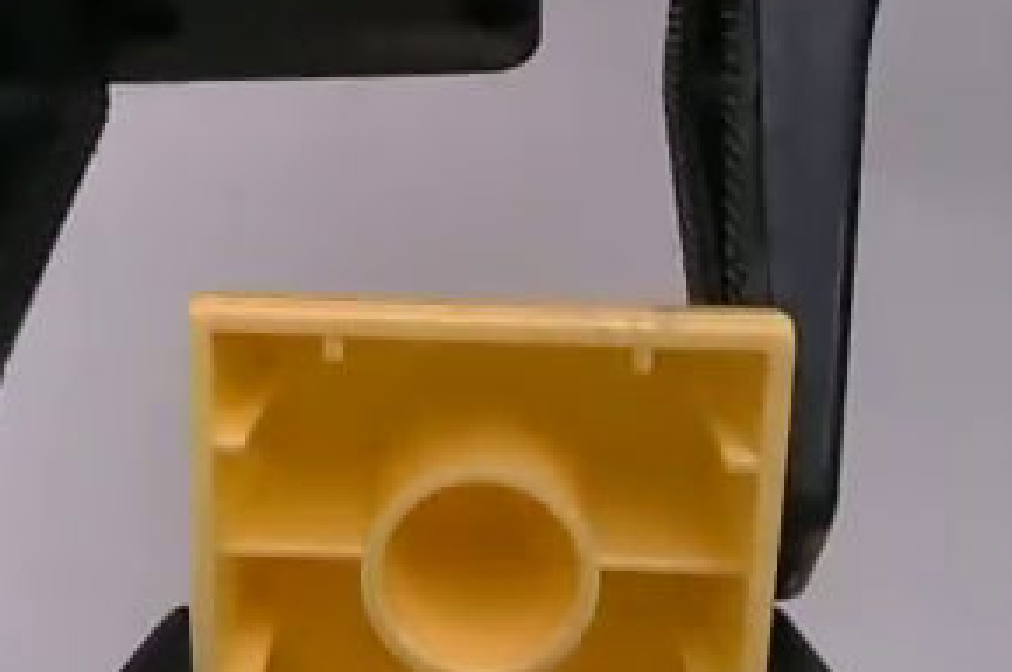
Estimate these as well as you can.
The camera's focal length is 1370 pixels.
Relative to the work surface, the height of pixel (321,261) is 0.0 centimetres.
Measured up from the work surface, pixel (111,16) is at 21.6 centimetres.
